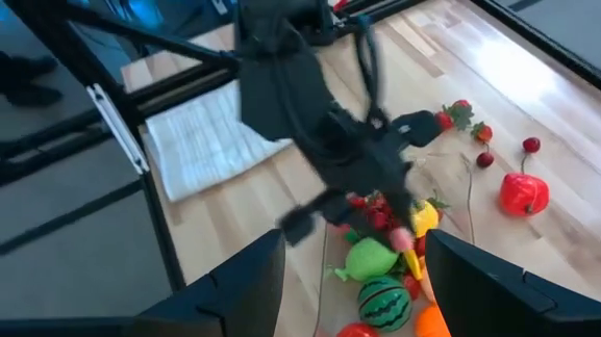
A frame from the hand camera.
> Any idea how wide the striped melon ball seen at column 385, row 302 is? [centimeters]
Edge to edge, the striped melon ball seen at column 385, row 302 spans 5.9 centimeters.
> Give me the range from the camera to the small strawberry seen at column 482, row 133. [centimeters]
The image puts the small strawberry seen at column 482, row 133 at a depth of 53.0 centimeters.
> What distance separates the striped melon ball seen at column 385, row 302 from the small strawberry seen at column 482, row 133? [centimeters]
The straight-line distance between the striped melon ball seen at column 385, row 302 and the small strawberry seen at column 482, row 133 is 31.8 centimeters.
